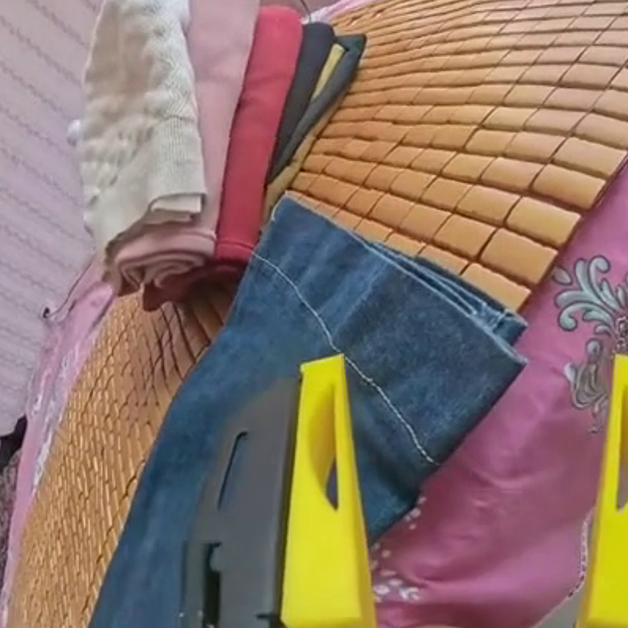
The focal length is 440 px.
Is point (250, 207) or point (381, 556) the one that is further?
point (250, 207)

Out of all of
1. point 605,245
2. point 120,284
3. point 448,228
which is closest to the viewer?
point 605,245

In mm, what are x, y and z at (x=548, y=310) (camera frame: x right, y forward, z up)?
(114, 198, 3)

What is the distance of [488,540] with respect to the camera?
0.690 ft

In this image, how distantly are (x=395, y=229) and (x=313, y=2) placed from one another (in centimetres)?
187.7

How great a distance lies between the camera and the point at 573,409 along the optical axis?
20.6cm

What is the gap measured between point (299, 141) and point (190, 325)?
22.5cm

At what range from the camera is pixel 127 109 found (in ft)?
1.340

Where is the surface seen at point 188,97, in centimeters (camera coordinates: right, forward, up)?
(-11.3, 35.1, 17.4)

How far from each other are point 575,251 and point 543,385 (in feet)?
0.236

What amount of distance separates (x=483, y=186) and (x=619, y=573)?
0.235 m

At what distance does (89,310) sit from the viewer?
1.150 meters

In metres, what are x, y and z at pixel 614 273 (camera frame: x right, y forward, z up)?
(0.154, 0.194, 0.024)

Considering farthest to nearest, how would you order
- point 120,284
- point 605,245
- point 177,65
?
point 120,284 > point 177,65 > point 605,245

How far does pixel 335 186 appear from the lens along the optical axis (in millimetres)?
387

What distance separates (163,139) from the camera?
0.349 meters

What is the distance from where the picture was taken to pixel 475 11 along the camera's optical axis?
0.399 metres

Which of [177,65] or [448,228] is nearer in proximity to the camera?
[448,228]

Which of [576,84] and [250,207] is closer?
[576,84]

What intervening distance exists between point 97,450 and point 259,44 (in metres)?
0.559

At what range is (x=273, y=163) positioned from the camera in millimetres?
451

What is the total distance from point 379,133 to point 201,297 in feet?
0.847

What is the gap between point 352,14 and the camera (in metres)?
0.741
